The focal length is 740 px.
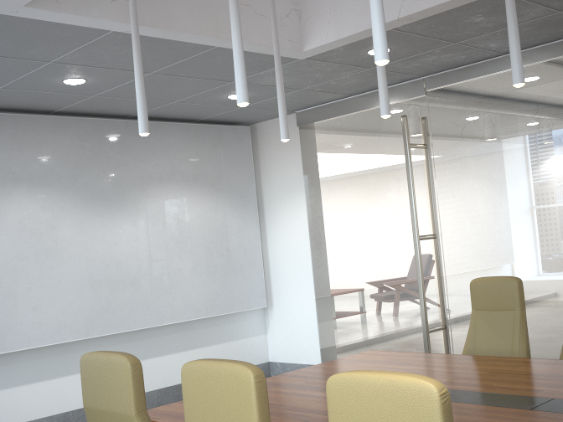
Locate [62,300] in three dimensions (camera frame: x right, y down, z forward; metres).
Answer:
(-2.36, 0.96, 7.98)

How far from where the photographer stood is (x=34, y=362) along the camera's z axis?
7906 mm

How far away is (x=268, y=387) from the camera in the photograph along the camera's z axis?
4833 millimetres

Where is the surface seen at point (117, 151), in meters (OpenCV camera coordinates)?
(-1.91, -0.70, 8.65)

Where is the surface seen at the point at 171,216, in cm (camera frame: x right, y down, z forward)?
(-135, 7, 909)

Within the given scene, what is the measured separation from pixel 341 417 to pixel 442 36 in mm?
4937

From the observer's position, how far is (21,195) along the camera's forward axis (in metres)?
7.77

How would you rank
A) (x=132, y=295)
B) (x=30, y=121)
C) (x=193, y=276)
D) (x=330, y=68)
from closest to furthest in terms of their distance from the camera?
(x=330, y=68)
(x=30, y=121)
(x=132, y=295)
(x=193, y=276)

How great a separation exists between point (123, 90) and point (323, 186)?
301cm

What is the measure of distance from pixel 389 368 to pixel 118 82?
3.85 meters

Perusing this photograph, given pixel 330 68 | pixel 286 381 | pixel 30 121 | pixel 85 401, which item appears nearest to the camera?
pixel 85 401

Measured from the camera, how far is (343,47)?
662 centimetres

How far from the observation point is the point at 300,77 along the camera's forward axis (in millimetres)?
7672

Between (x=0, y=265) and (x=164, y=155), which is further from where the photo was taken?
(x=164, y=155)

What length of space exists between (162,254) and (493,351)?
449 cm

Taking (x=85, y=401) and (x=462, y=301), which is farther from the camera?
(x=462, y=301)

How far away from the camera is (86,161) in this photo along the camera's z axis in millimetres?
8347

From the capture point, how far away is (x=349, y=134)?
906 cm

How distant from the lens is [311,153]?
9.53m

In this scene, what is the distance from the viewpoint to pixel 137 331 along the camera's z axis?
348 inches

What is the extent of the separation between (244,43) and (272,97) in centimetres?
245

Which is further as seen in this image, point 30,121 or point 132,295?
point 132,295

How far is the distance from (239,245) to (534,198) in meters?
3.96
